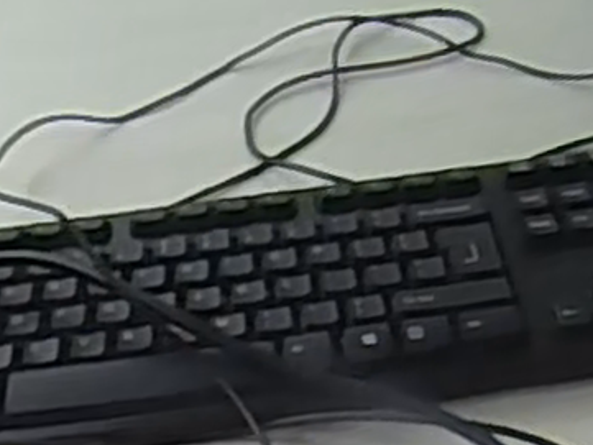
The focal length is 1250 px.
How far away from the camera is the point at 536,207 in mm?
548

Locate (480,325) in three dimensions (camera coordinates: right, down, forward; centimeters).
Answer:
(7.3, 4.1, 49.4)

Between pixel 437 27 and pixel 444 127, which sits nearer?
pixel 444 127

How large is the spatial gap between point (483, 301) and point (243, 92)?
249mm

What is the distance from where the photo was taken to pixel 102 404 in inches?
19.46

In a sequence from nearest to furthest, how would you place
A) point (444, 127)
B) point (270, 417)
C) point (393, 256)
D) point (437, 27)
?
1. point (270, 417)
2. point (393, 256)
3. point (444, 127)
4. point (437, 27)

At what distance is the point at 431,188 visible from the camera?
573mm

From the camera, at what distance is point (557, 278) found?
51.4 centimetres

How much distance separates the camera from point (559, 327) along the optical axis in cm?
49.5

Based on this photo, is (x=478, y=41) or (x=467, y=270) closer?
(x=467, y=270)

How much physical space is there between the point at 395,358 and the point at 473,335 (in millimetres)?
33

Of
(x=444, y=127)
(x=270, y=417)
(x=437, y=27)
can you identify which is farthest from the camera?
(x=437, y=27)

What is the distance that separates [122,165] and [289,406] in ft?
0.732

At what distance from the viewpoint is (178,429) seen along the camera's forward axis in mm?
493

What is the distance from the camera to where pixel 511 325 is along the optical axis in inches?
19.44

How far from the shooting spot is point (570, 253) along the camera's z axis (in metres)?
0.525

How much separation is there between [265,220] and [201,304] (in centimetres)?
6.1

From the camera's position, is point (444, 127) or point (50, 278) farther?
point (444, 127)

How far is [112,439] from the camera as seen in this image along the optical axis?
1.631ft

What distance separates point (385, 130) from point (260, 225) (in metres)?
0.130

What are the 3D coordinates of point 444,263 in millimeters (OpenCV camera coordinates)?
(63, 17, 527)

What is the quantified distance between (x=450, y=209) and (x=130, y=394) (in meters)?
0.166

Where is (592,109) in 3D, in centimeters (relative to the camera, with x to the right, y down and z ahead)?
(15.5, -5.9, 65.6)
